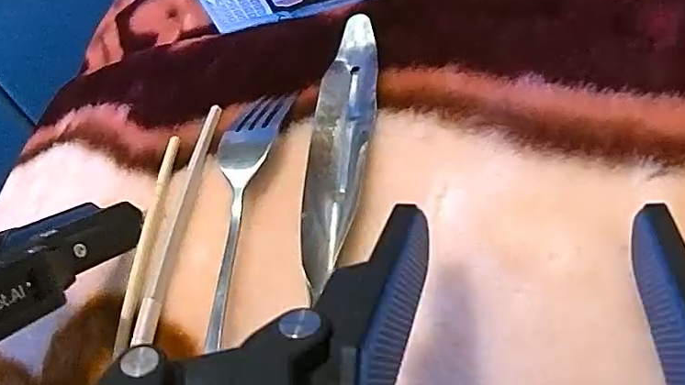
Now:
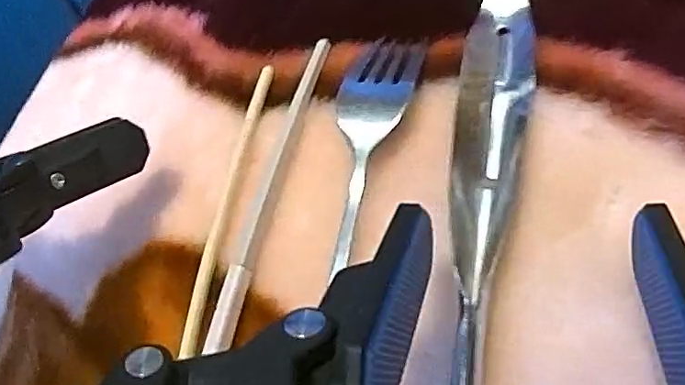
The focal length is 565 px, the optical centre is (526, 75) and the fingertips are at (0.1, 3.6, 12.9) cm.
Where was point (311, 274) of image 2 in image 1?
[205, 297]
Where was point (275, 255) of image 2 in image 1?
[181, 285]
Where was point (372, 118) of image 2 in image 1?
[246, 160]
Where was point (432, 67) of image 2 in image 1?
[298, 111]
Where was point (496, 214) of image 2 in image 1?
[342, 221]
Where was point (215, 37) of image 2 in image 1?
[137, 122]
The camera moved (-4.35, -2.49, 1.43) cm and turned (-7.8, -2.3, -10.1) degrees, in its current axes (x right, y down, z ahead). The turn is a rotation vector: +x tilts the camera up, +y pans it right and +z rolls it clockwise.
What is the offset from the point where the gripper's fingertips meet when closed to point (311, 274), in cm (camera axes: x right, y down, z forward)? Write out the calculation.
Match in image 1: (205, 297)
Lens distortion: too large to triangulate
Depth by eye: about 14.4 cm
Right of the camera: about -6.1 cm
Down from the camera: about 5.6 cm
Offset = (right, down, depth) - fingertips = (-6.1, 5.6, 14.4) - (0.1, 3.6, 12.9) = (-6.2, 2.0, 1.5) cm
If I closed now, would that point be between the fingertips? no
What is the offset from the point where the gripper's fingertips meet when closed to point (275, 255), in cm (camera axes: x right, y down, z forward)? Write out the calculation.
Match in image 1: (181, 285)
Lens distortion: too large to triangulate
Depth by eye: about 15.0 cm
Right of the camera: about -7.5 cm
Down from the camera: about 5.4 cm
Offset = (right, down, depth) - fingertips = (-7.5, 5.4, 15.0) - (0.1, 3.6, 12.9) = (-7.6, 1.8, 2.1) cm
If I closed now, would that point be between the fingertips? no
